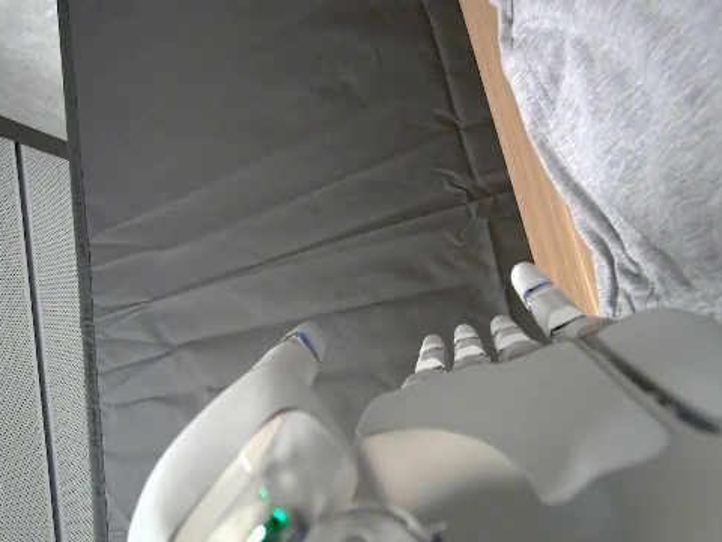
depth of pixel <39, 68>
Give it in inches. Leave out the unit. 44.3
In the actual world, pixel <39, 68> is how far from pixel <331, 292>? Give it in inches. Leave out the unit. 51.1
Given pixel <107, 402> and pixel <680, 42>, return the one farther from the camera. pixel <107, 402>
